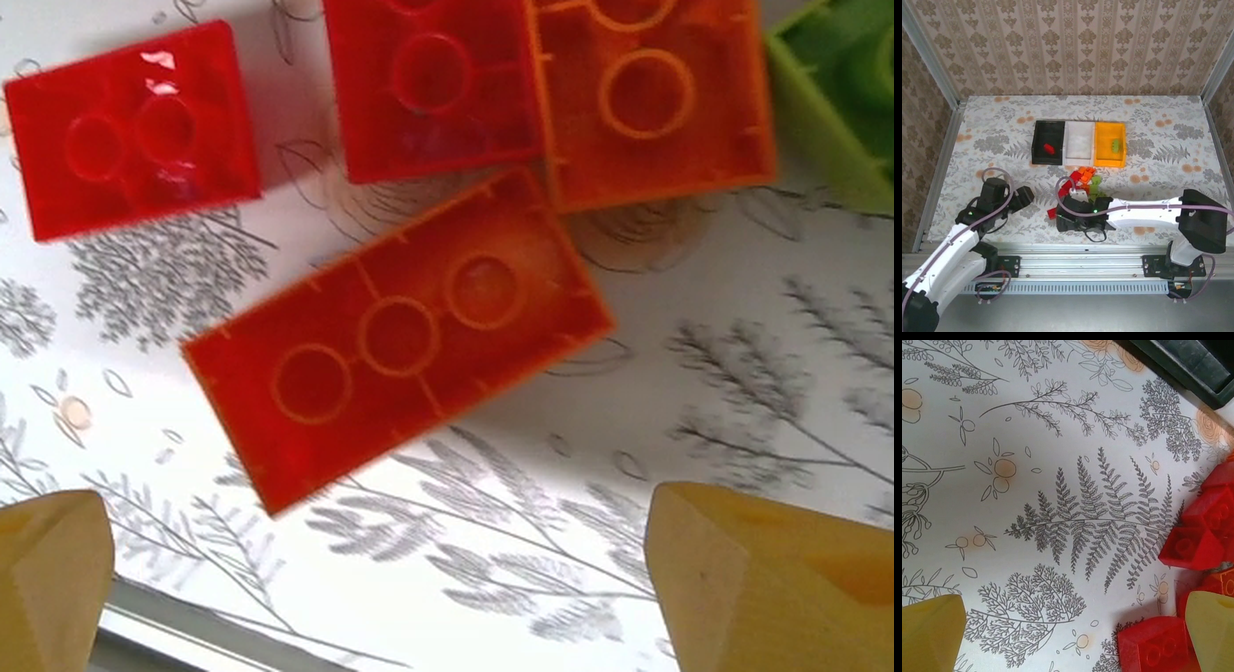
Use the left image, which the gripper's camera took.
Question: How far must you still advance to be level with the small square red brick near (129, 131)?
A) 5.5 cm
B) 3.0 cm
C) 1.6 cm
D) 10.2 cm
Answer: A

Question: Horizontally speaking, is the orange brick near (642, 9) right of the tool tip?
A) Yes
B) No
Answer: A

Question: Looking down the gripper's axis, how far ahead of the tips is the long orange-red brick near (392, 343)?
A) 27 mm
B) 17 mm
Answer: A

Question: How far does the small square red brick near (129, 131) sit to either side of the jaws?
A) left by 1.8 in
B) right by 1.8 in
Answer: A

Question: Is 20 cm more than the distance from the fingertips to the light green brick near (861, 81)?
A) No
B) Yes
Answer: B

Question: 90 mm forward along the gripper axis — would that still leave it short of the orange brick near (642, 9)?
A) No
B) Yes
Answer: A

